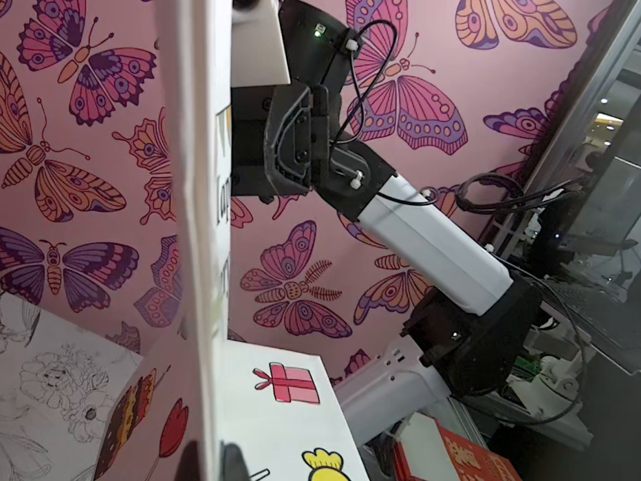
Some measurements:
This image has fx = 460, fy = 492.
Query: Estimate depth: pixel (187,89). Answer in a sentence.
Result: Looking through the camera, pixel (187,89) is about 5.2 cm away.
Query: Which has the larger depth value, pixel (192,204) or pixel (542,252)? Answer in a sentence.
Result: Of the pair pixel (192,204) and pixel (542,252), the one farther out is pixel (542,252).
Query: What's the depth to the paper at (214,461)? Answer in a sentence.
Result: The distance from the camera to the paper at (214,461) is 8.2 cm.
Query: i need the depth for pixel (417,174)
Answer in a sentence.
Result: By my estimate, pixel (417,174) is 77.0 cm from the camera.
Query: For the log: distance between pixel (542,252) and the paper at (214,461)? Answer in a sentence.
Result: A straight line from pixel (542,252) to the paper at (214,461) would be 65.0 cm long.
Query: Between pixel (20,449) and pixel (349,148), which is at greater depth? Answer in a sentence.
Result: Of pixel (20,449) and pixel (349,148), the one sitting further away is pixel (20,449).
